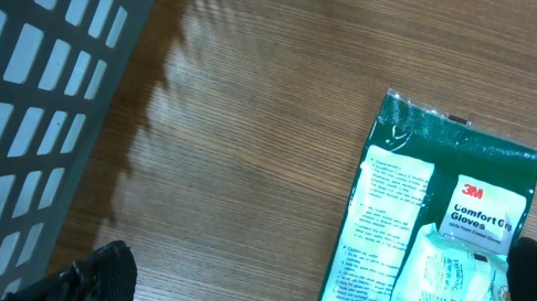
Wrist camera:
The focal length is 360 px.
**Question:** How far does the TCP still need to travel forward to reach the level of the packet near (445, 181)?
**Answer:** 159 mm

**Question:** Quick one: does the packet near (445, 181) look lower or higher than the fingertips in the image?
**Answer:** higher

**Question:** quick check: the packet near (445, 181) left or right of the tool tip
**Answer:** right

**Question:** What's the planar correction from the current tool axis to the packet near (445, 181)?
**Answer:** 94 mm right / 80 mm down

